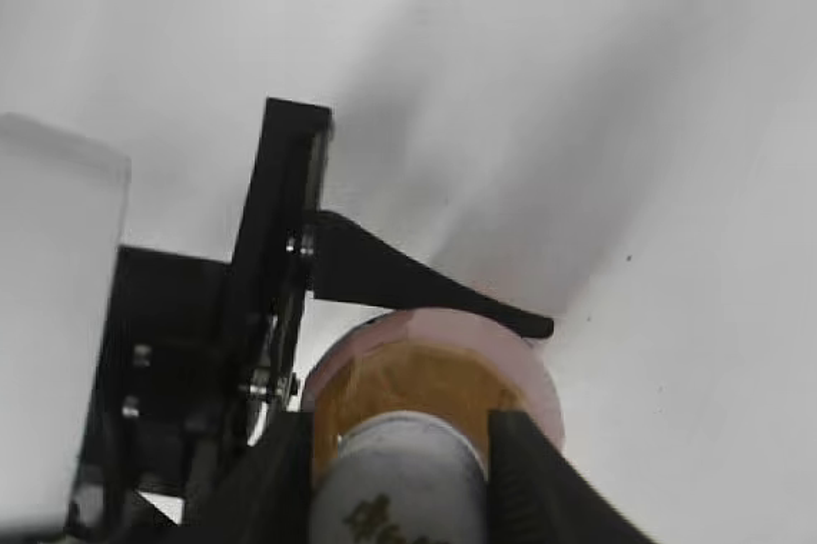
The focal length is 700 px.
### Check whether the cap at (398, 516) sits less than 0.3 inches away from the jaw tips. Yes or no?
No.

